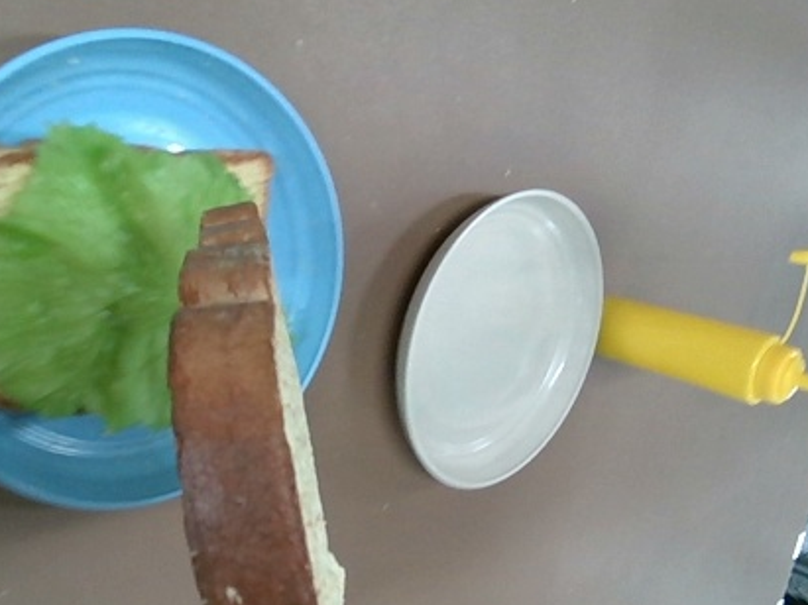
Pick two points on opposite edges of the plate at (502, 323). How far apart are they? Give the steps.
Real size ≈ 20.2 cm
Edges: (446, 482), (551, 194)
Size in pixels = √((551 − 446)² + (482 − 194)²) = 307 px
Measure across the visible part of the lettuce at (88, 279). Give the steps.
Real size ≈ 11.1 cm
Edges: (41, 412), (135, 147)
Size in pixels = √((135 − 41)² + (412 − 147)²) = 281 px
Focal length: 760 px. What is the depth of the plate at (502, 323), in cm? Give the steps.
Distance from the camera = focal length × real size ÷ size in pixels = 760 × 20.2 ÷ 307 = 50.0 cm
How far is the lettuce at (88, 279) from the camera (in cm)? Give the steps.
Distance from the camera = focal length × real size ÷ size in pixels = 760 × 11.1 ÷ 281 = 30.0 cm
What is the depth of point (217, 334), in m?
0.12
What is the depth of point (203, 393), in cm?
11.5
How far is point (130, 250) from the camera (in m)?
0.29
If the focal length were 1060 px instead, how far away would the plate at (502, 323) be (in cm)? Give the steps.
Distance from the camera = focal length × real size ÷ size in pixels = 1060 × 20.2 ÷ 307 = 69.7 cm
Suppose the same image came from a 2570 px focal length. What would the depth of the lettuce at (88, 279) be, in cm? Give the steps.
Distance from the camera = focal length × real size ÷ size in pixels = 2570 × 11.1 ÷ 281 = 101.5 cm
